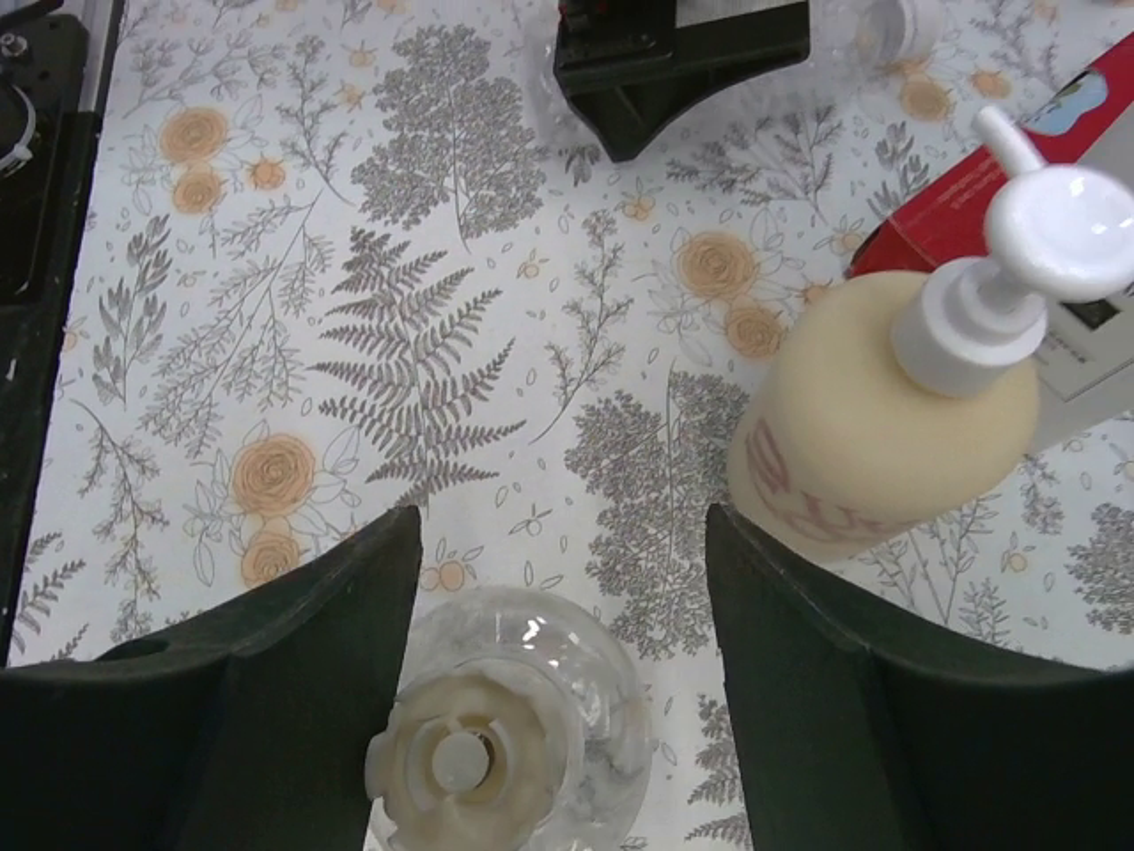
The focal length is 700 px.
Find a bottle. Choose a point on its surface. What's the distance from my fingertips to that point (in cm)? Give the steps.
Where the fingertips would meet: at (561, 522), depth ≈ 14.9 cm
Bottle: at (895, 406), depth ≈ 19.0 cm
Ahead = object depth - fingertip depth = 19.0 - 14.9 = 4.1 cm
Right of the fingertips ≈ 9.1 cm
Down from the fingertips ≈ -2.6 cm
Distance = √(ahead² + right² + down²) = √(4.1² + 9.1² + (-2.6)²) = 10.3 cm
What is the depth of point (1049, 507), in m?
0.304
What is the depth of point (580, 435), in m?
0.324
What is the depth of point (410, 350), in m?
0.342
